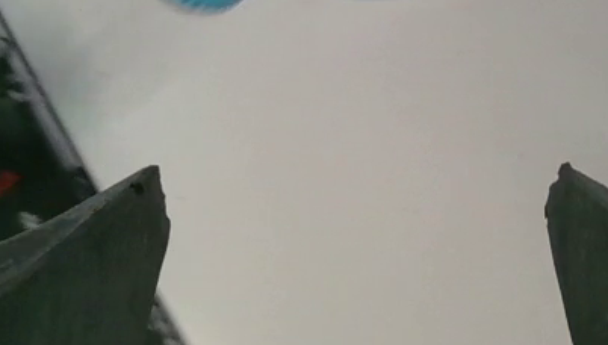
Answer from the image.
**Can you tell how far pixel (198, 300) is from the camera (millimetres)? Format: JSON**
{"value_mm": 469}

**is the camera less than 300 mm away from pixel (403, 80)
Format: JSON**
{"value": false}

**quick q: pixel (604, 6) farther from cam than pixel (133, 324)? Format: JSON**
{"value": true}

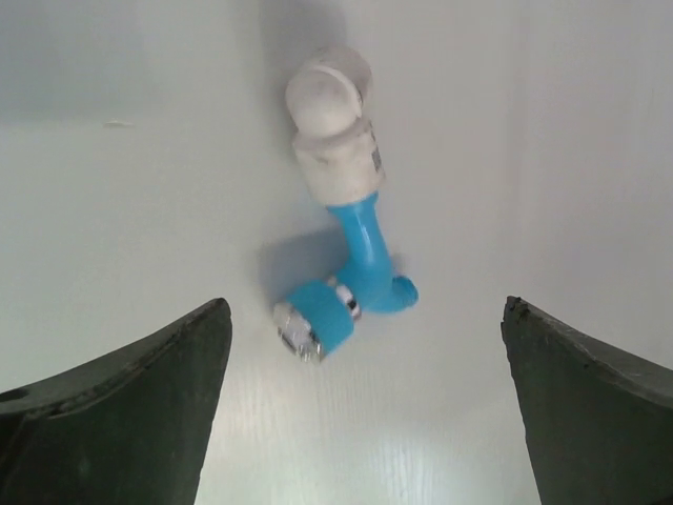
**Can you tell how far pixel (86, 420) is from the camera (millimetres)? Format: JSON**
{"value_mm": 75}

**is the camera less than 160 mm away from pixel (651, 125)
Format: JSON**
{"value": false}

**quick q: pixel (25, 322) farther from cam than pixel (597, 136)? Format: JSON**
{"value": false}

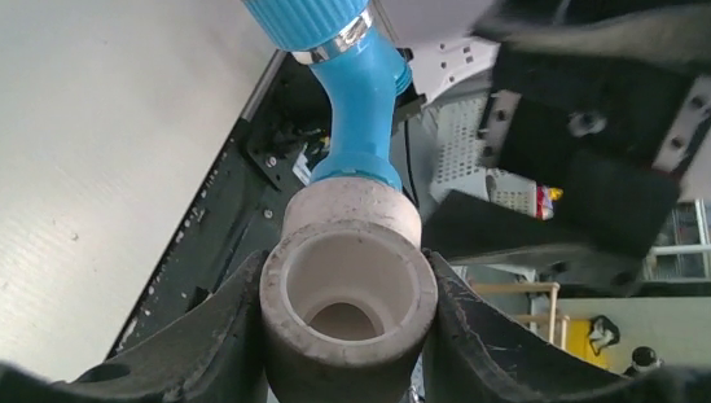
**Can you tell how far pixel (573, 303) is from the camera (millimetres)? Format: JSON**
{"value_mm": 4464}

**is the camera less than 60 mm away from pixel (538, 349)
Format: JSON**
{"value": false}

**quick q: pixel (674, 138) farther from cam than pixel (394, 362)? Format: JSON**
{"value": true}

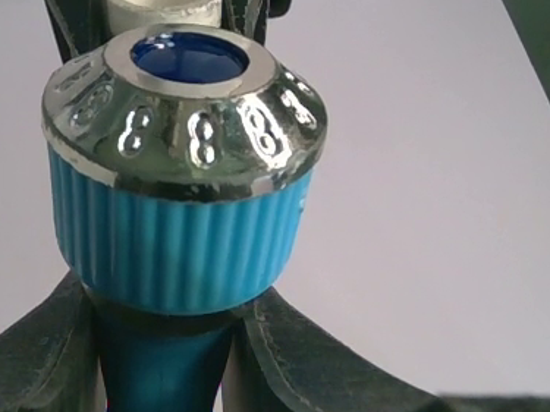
**Can you tell how far pixel (238, 390) is from the camera (millimetres)? Format: JSON**
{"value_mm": 98}

**is the camera less than 2000 mm away from pixel (543, 144)
Format: JSON**
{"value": true}

**quick q: pixel (25, 236) farther from cam than pixel (351, 59)? Format: JSON**
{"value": false}

